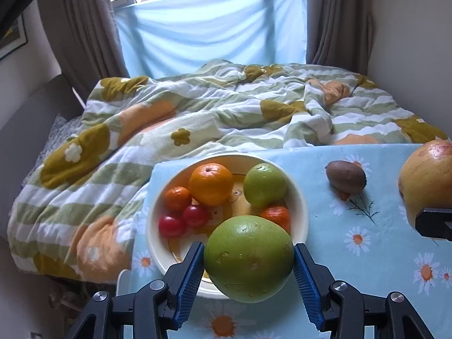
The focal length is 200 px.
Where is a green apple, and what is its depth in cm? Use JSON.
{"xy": [250, 252], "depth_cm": 9.3}
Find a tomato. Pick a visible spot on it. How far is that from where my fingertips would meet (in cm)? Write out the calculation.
Where the fingertips would meet: pixel (249, 247), depth ~ 13.1 cm
Tomato: pixel (197, 215), depth ~ 24.3 cm
Ahead = object depth - fingertip depth = 24.3 - 13.1 = 11.2 cm
Right of the fingertips ~ -6.4 cm
Down from the fingertips ~ -0.9 cm
Straight-line distance = sqrt(ahead**2 + right**2 + down**2) = sqrt(11.2**2 + (-6.4)**2 + (-0.9)**2) = 12.9 cm
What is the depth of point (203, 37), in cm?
103.5
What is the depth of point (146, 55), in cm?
103.2
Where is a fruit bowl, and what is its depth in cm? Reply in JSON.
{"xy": [167, 252], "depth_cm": 22.8}
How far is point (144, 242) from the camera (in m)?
0.252
